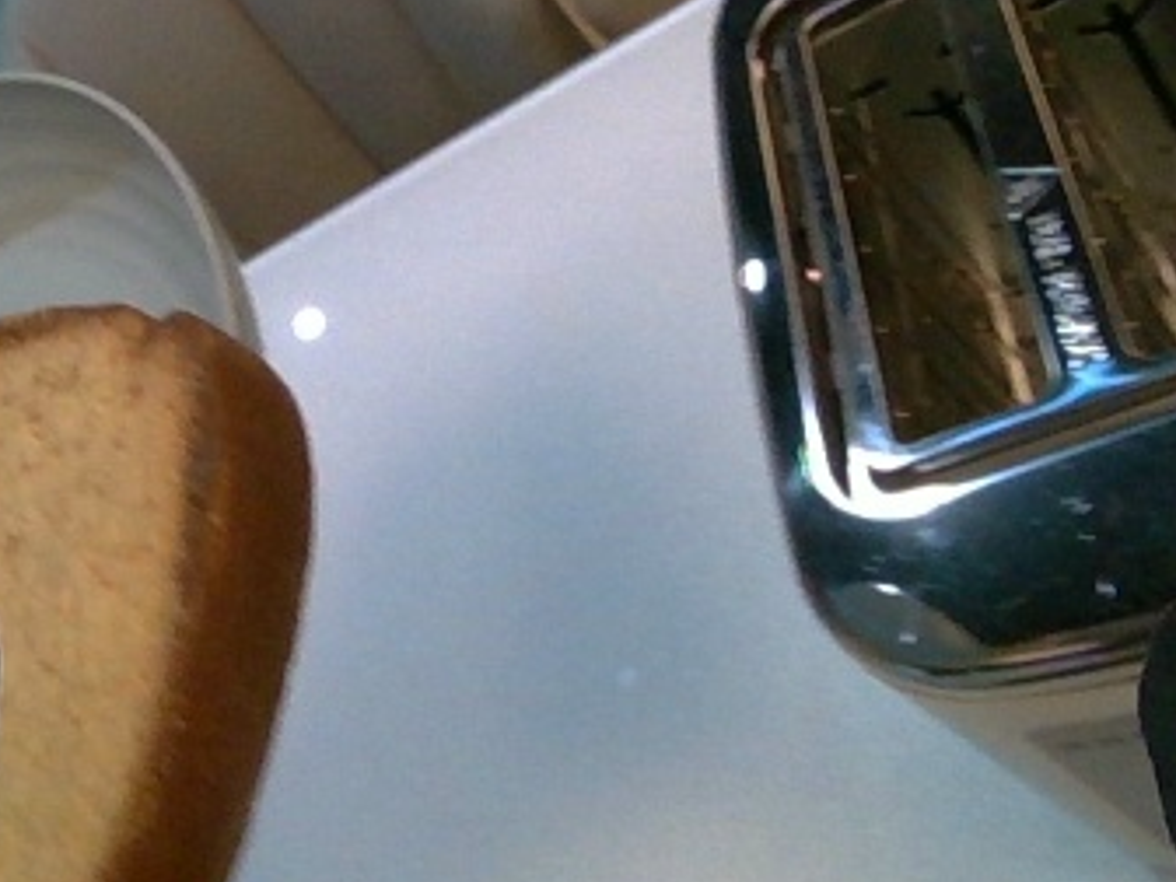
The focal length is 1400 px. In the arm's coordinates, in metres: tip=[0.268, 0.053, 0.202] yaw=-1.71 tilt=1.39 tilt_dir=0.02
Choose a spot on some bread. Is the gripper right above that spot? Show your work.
Bread: pixel (85, 666)
Where the gripper would land: below the picture
Offset right in the picture ≈ -0.085 m
Offset up in the picture ≈ 0.041 m
Picture right, in the arm's axes = (cos(yaw), sin(yaw)) = (cos(-1.71), sin(-1.71)) = (-0.139, -0.990)
Picture up, in the arm's axes = (-sin(yaw), cos(yaw)) = (0.990, -0.139)
Move = offset right * picture right + offset up * picture up = -0.085 * (-0.139, -0.990) + 0.041 * (0.990, -0.139) = (0.052, 0.078) m
Goal = tip + move = (0.268, 0.053) + (0.052, 0.078) = (0.320, 0.131) m
Length of the move = sqrt(0.052^2 + 0.078^2) = 0.094 m
Lined up (within 0.02 m)? 0.094 >= 0.02, so no
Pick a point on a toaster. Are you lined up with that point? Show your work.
Toaster: pixel (1132, 278)
Where the gripper would land: below the picture
Offset right in the picture ≈ 0.032 m
Offset up in the picture ≈ 0.168 m
Picture right, in the arm's axes = (cos(yaw), sin(yaw)) = (cos(-1.71), sin(-1.71)) = (-0.139, -0.990)
Picture up, in the arm's axes = (-sin(yaw), cos(yaw)) = (0.990, -0.139)
Move = offset right * picture right + offset up * picture up = 0.032 * (-0.139, -0.990) + 0.168 * (0.990, -0.139) = (0.162, -0.055) m
Goal = tip + move = (0.268, 0.053) + (0.162, -0.055) = (0.430, -0.002) m
Length of the move = sqrt(0.162^2 + (-0.055)^2) = 0.171 m
Lined up (within 0.02 m)? 0.171 >= 0.02, so no
